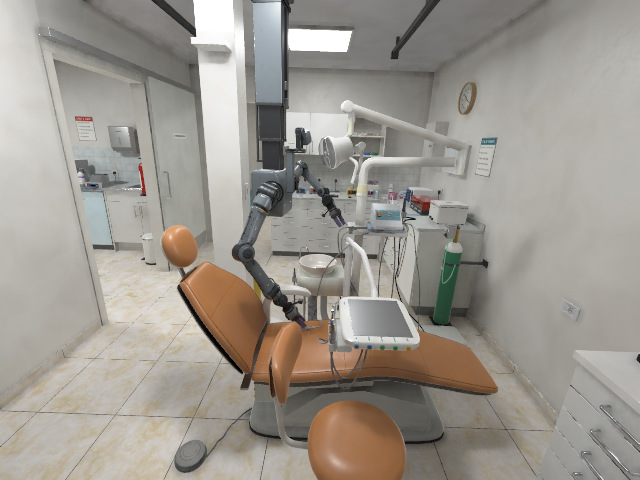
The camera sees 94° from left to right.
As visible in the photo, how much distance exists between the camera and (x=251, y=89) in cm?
411.4

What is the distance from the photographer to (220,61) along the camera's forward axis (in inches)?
74.99

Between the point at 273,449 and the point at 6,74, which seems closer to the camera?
the point at 273,449

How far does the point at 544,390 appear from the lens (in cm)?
189.3

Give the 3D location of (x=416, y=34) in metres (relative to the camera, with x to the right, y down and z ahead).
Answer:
(0.878, -1.870, 2.709)

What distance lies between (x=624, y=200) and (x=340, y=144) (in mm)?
1395

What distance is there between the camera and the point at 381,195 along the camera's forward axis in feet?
14.23

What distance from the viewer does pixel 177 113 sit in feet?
12.00

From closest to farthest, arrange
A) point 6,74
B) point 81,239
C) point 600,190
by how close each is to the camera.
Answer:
point 600,190, point 6,74, point 81,239

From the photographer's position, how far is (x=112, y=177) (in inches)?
177.38

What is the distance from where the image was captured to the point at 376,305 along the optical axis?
4.433ft

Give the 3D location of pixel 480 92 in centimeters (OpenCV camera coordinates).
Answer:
(151.3, -139.0, 280.7)

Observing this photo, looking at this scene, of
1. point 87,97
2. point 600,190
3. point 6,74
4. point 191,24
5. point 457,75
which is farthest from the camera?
point 87,97

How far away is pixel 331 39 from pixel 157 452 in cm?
339.5

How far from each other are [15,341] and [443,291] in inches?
122.01

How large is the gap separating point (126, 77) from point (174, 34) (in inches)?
25.55

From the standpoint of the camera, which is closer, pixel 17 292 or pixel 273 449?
pixel 273 449

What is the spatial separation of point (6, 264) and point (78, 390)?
89.3cm

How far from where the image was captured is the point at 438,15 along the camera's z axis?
230.6 cm

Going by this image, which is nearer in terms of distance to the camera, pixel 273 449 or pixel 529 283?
pixel 273 449

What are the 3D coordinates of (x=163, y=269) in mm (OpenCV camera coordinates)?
(-1927, 363, 3666)

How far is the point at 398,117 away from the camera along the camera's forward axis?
419.9cm

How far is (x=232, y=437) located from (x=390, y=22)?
3193 mm
